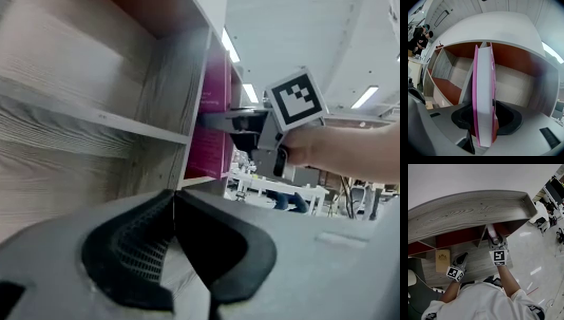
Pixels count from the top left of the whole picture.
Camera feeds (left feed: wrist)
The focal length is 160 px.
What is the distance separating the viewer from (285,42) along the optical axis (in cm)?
201.5

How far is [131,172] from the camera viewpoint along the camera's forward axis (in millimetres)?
288

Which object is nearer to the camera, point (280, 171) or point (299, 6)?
point (280, 171)

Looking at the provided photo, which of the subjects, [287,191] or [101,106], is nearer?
[101,106]

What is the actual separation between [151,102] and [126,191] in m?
0.18

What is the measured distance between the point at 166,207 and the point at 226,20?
8.641 ft

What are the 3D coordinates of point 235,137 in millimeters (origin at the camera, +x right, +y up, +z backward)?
(65, 39, -296)

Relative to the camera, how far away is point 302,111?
0.626 feet

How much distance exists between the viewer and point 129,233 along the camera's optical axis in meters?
0.07

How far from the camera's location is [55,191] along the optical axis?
0.619ft

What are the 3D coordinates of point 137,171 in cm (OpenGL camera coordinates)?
(-11.1, -2.4, -28.0)

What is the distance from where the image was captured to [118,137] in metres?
0.26

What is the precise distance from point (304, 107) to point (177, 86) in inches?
7.86

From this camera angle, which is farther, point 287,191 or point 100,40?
point 287,191

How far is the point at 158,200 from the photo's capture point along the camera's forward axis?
99 millimetres

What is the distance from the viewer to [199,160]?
318 mm

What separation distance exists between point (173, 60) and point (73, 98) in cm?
19.2
